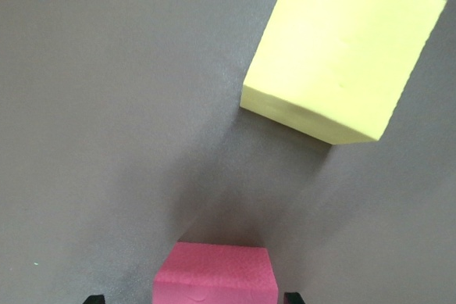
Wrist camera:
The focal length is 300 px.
If we cropped this photo down to only its right half, would the yellow block at (347, 62) still be in it? -> Yes
Turning the picture 90 degrees anticlockwise into portrait, which half would hold the yellow block at (347, 62), the bottom or top? -> Top
